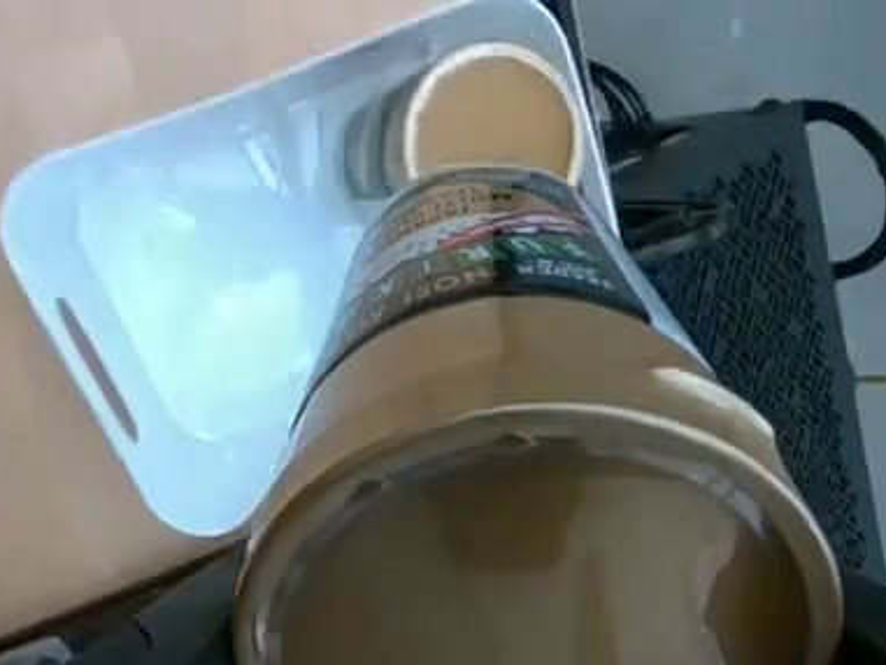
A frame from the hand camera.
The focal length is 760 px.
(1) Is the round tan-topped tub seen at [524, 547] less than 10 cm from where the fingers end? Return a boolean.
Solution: True
